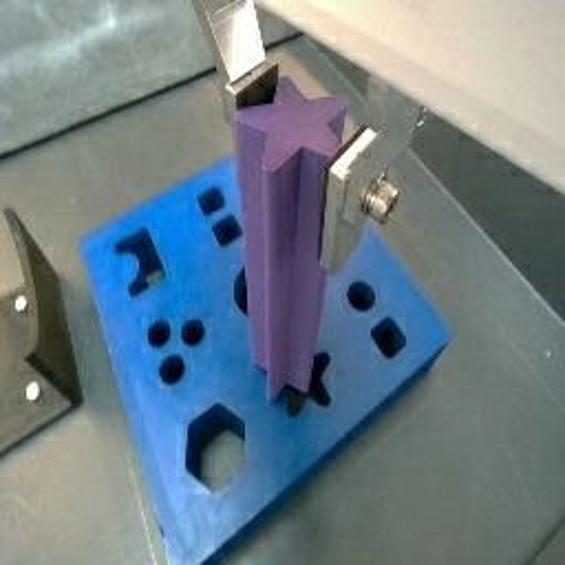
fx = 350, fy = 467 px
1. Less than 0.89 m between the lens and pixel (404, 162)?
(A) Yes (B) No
(A)
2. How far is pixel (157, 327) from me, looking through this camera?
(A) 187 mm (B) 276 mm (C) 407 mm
(B)
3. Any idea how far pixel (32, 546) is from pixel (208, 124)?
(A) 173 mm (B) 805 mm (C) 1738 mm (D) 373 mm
(D)
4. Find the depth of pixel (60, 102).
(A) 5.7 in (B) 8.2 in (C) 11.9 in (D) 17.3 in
(D)
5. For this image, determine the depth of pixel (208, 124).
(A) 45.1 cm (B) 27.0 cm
(A)
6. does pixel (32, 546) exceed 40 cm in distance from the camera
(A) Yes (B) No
(B)
